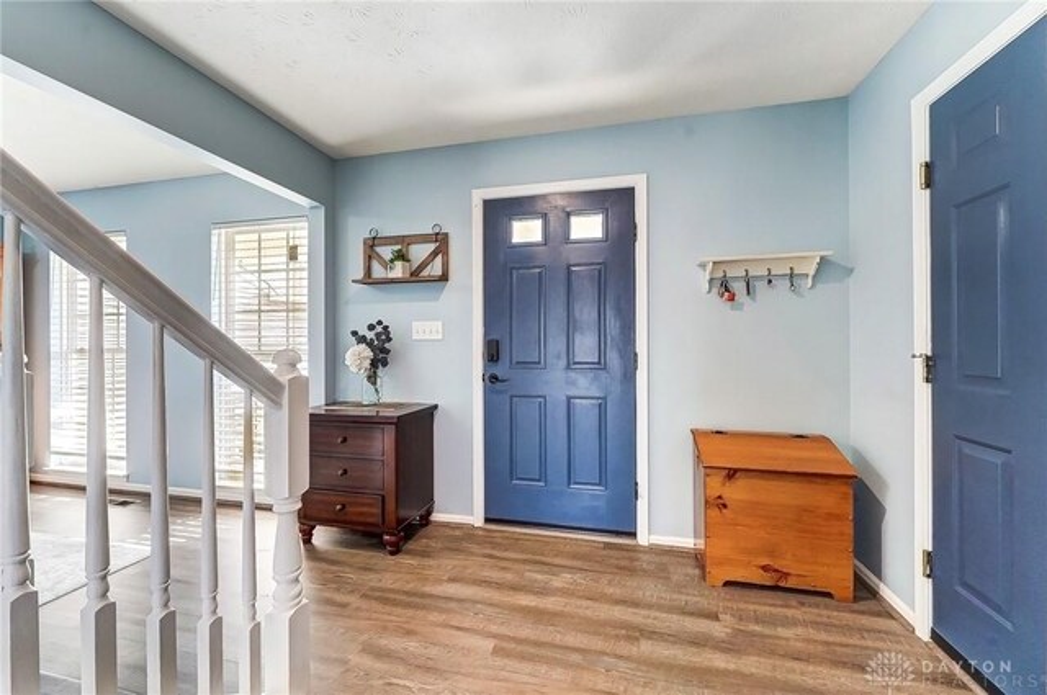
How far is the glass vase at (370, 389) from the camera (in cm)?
300.6
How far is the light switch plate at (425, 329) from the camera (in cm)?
295.1
